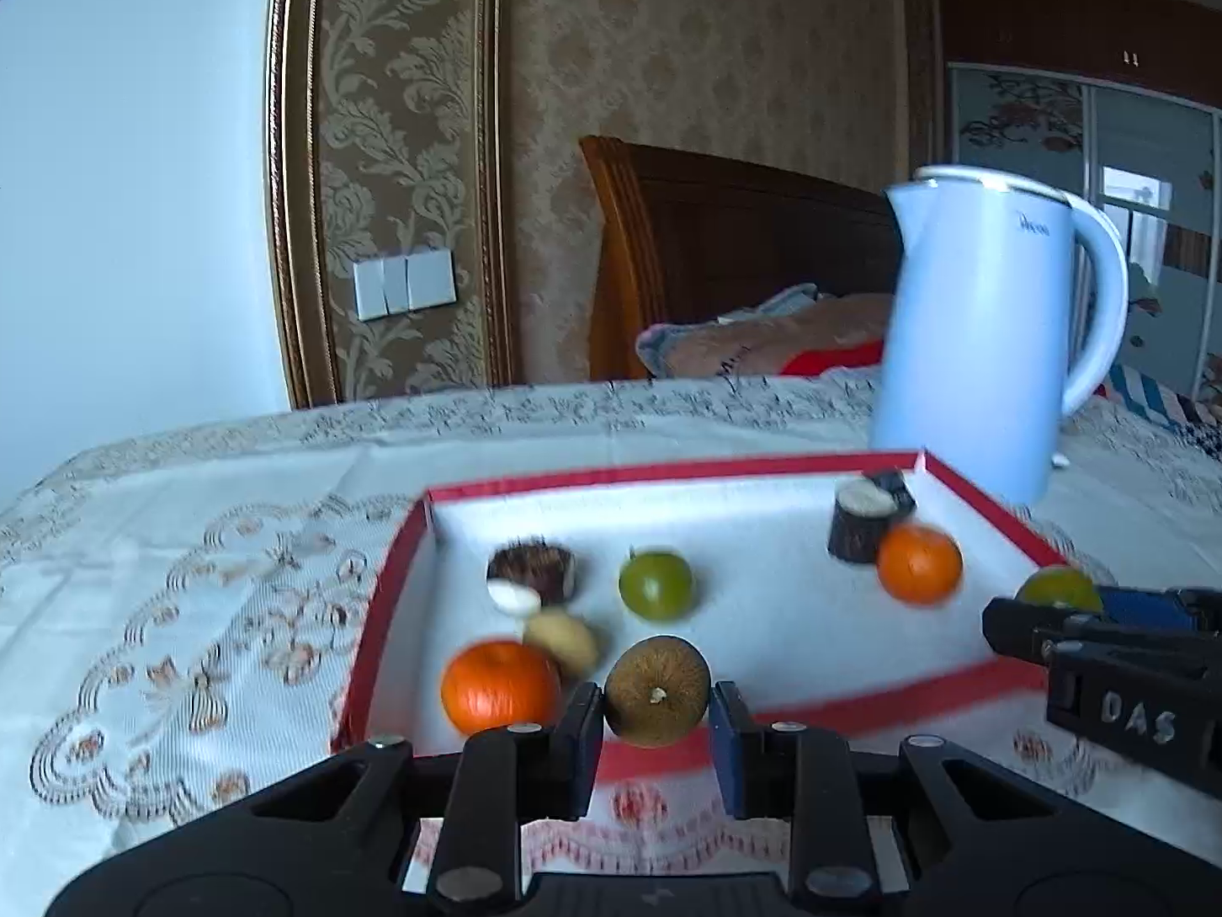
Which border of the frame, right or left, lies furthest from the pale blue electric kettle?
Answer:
left
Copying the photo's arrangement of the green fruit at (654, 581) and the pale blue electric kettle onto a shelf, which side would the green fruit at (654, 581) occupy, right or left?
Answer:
left
